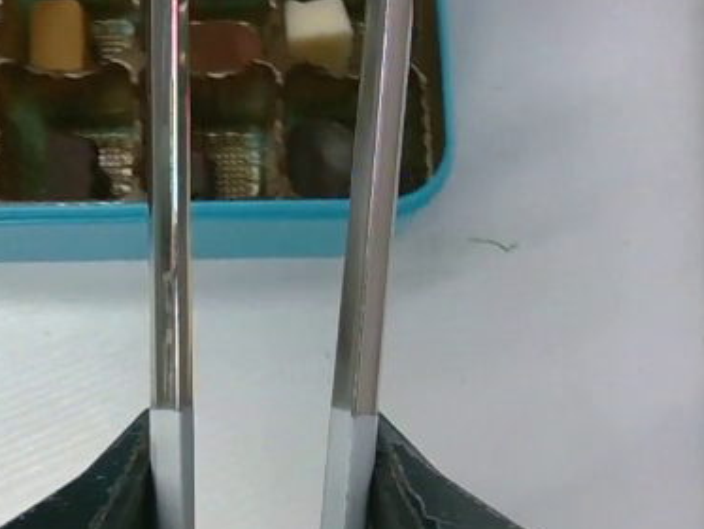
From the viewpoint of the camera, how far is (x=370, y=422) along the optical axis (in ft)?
0.385

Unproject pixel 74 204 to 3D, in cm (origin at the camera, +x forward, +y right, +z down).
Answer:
(22.0, -7.6, -1.6)

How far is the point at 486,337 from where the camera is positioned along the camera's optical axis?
29.1 centimetres

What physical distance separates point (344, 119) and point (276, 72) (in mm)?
30

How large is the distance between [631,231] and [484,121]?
6.6cm

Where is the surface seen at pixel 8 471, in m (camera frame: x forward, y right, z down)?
(0.256, -0.114, 0.068)

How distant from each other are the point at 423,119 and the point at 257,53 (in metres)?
0.061

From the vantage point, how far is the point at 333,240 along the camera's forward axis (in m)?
0.260

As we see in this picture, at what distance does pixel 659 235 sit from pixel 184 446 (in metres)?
0.242

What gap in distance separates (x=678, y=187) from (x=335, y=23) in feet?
0.468

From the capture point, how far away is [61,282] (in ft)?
0.890

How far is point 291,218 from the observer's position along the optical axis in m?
0.231

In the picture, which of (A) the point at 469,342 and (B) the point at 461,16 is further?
(B) the point at 461,16

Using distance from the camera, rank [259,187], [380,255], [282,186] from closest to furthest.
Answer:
[380,255]
[282,186]
[259,187]

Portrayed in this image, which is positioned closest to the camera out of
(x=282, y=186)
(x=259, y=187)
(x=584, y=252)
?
(x=282, y=186)

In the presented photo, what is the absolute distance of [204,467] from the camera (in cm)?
26.6

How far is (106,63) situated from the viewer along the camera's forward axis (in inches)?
10.00

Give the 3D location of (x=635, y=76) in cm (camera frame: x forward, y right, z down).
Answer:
(32.1, 10.4, -6.9)

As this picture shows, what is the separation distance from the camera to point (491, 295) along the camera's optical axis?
11.60 inches

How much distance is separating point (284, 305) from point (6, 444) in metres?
0.104

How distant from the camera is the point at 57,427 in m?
0.261

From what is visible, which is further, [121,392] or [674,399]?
[674,399]

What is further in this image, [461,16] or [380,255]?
[461,16]
